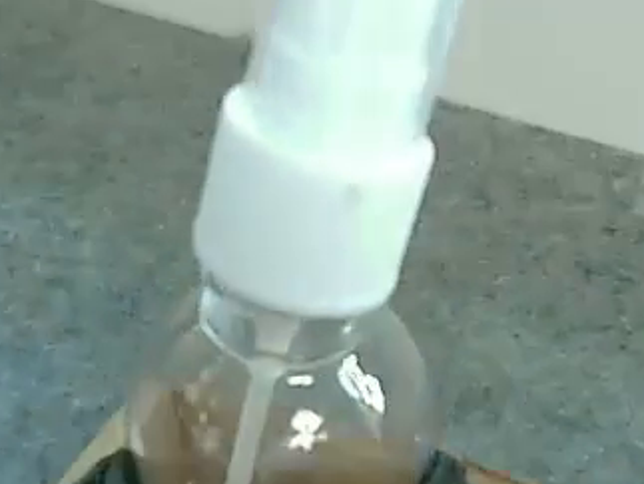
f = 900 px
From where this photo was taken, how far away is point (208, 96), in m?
about 0.331 m
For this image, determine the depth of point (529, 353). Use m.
about 0.243 m
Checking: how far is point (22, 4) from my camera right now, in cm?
about 37.5 cm
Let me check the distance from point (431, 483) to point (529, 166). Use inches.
about 8.3 in
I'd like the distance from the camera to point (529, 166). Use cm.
about 31.0 cm
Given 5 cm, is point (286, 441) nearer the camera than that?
no
